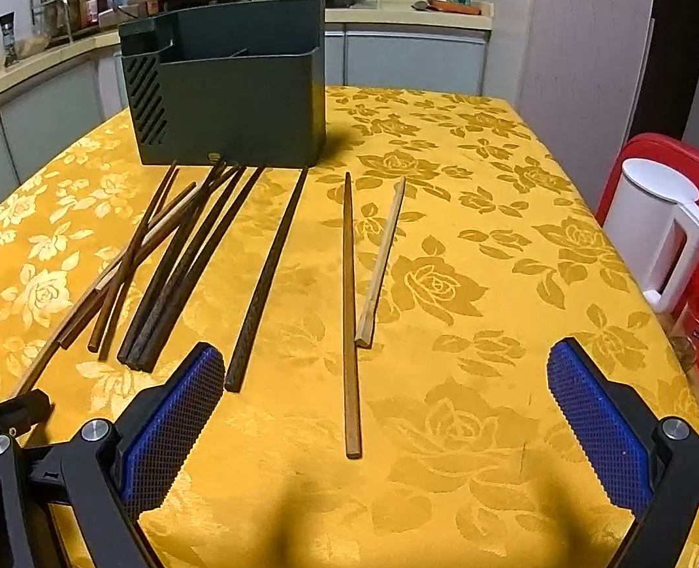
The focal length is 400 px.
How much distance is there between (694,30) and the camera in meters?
1.07

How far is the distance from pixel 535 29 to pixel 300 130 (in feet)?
2.05

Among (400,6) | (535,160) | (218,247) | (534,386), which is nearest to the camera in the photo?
(534,386)

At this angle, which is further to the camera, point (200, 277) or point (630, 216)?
point (630, 216)

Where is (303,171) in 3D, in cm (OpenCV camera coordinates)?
(-4.5, -10.6, 37.2)

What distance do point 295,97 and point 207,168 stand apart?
0.12 metres

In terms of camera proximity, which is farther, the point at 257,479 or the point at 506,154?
the point at 506,154

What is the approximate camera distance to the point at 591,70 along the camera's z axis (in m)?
0.67

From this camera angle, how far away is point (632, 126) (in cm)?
74.4

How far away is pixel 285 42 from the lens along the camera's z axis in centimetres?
33.4

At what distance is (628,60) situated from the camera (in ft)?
2.08

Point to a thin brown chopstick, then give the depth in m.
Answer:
(351,316), 0.238 m

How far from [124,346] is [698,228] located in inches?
23.11

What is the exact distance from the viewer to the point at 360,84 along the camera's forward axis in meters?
1.00

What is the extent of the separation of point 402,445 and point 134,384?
14.6 cm

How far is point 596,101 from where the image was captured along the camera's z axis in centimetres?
71.5

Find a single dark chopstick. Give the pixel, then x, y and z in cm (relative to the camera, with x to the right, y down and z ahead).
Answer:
(266, 277), at (-5.4, -0.4, 25.8)

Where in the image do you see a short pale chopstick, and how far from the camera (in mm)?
(383, 257), 276 mm

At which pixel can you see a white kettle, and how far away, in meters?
(661, 237), 0.431 meters

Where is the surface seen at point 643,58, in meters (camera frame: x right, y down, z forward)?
(0.663, -0.496, 0.622)

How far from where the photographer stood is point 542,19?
614 mm
